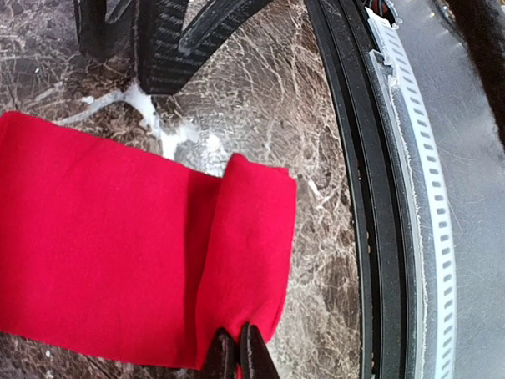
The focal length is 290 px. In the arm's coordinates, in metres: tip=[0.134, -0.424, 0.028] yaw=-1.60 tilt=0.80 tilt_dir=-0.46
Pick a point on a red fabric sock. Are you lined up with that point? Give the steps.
Red fabric sock: pixel (116, 253)
Going straight down, the gripper lands at: (219, 326)
Offset right in the picture ≈ -0.041 m
Offset up in the picture ≈ 0.028 m
Picture right, in the arm's axes = (cos(yaw), sin(yaw)) = (cos(-1.60), sin(-1.60)) = (-0.029, -1.000)
Picture up, in the arm's axes = (-sin(yaw), cos(yaw)) = (1.000, -0.029)
Move = offset right × picture right + offset up × picture up = -0.041 × (-0.029, -1.000) + 0.028 × (1.000, -0.029) = (0.029, 0.040) m
New position = tip + move = (0.134, -0.424) + (0.029, 0.040) = (0.163, -0.384) m
Distance to move = √(0.029² + 0.040²) = 0.049 m
Lined up (within 0.02 m)? 0.049 ≥ 0.02, so no
